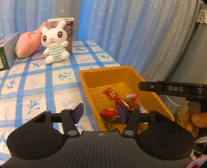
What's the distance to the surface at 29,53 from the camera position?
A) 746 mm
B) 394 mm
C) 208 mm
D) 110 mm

B

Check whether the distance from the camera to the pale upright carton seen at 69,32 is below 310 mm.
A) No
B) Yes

A

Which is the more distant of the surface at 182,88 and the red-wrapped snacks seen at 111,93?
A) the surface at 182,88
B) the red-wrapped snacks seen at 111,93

B

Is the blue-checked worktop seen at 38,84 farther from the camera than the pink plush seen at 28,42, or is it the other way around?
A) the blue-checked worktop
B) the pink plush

B

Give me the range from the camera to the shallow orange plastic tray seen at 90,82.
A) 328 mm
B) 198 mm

A

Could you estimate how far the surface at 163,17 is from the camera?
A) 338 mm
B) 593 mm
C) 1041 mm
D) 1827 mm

B

